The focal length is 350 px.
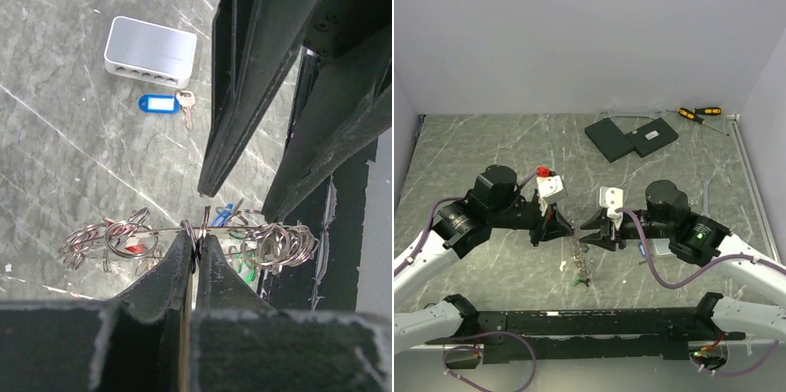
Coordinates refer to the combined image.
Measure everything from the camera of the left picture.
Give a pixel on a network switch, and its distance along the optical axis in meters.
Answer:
(149, 51), 0.428 meters

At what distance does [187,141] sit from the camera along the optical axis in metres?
0.428

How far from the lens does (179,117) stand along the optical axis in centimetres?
43.5

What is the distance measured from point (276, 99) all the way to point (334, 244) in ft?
0.669

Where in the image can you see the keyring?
(279,244)

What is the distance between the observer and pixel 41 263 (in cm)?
36.2

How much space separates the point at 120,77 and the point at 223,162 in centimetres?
35.0

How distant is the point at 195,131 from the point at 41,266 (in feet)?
0.746

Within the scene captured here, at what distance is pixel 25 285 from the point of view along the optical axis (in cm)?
35.4

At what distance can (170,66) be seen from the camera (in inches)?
16.84

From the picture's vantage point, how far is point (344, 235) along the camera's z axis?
1.387ft

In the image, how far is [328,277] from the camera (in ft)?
1.326

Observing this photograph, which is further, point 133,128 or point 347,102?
point 133,128

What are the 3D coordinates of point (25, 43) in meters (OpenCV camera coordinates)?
(-0.202, -0.181, 0.428)

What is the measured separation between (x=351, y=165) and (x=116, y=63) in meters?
0.321

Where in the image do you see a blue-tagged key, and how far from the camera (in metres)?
(160,103), 0.431 metres

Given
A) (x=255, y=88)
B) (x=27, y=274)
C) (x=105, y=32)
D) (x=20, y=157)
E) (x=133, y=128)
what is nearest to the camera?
(x=255, y=88)

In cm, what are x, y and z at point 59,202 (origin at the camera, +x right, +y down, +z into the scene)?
(-14.4, 0.7, 38.2)

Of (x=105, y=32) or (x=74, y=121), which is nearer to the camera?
(x=74, y=121)

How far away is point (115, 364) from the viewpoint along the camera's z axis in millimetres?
37
